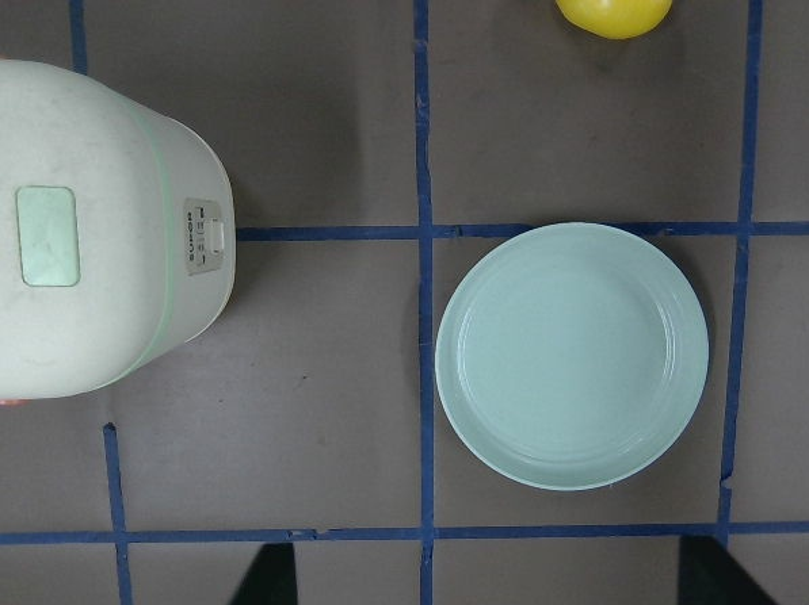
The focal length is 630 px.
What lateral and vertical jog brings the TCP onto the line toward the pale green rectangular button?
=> left 189 mm / up 100 mm
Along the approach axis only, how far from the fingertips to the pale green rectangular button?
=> 133 mm
